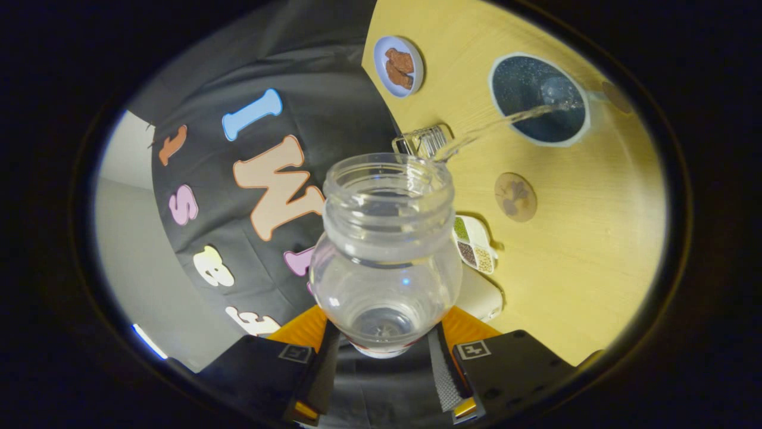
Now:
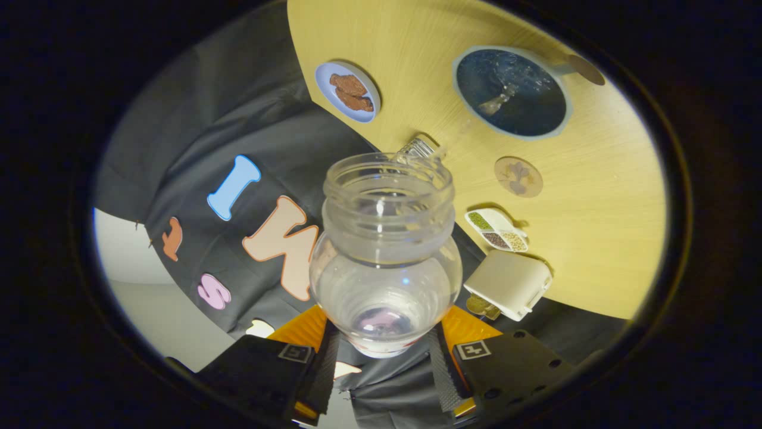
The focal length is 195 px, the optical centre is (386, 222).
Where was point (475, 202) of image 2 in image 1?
[464, 208]
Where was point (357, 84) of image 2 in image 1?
[408, 62]
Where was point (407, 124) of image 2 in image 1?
[435, 112]
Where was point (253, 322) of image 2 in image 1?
[206, 247]
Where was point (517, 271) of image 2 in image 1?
[472, 289]
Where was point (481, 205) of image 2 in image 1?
[468, 213]
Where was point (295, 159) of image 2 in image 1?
[318, 112]
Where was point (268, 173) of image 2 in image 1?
[289, 111]
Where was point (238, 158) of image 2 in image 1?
[269, 91]
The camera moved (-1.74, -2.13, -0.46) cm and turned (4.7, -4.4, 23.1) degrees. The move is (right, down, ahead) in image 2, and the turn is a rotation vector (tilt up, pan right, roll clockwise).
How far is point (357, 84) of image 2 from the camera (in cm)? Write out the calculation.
In image 1: (408, 62)
Lens distortion: too large to triangulate
Depth by eye ≈ 27.9 cm
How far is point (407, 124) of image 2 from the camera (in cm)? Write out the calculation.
In image 1: (435, 112)
Lens distortion: too large to triangulate
Depth by eye ≈ 34.6 cm
